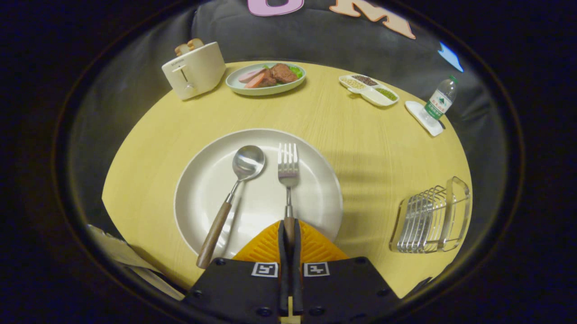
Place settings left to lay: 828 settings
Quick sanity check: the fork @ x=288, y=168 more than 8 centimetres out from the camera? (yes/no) Yes.
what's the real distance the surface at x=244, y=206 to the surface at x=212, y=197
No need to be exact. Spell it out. Five centimetres.
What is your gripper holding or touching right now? The fork's handle.
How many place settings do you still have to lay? I still have 828 settings to lay.
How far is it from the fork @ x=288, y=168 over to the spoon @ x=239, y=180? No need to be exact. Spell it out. Seven centimetres.
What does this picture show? A gripper reaches over a light wooden table set with a white plate, a spoon, a fork, a dish of food, a bottle and a metal wire rack.
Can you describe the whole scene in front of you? You are looking at a light wooden table with a large white plate that has a spoon and a fork over it. Around it are a white toaster with bread in it, a dish of meat with some greens, a divided dish of sauces, a small bottle on a white dish and a metal wire rack. Behind the table is a dark surface with colourful letter shapes on it.
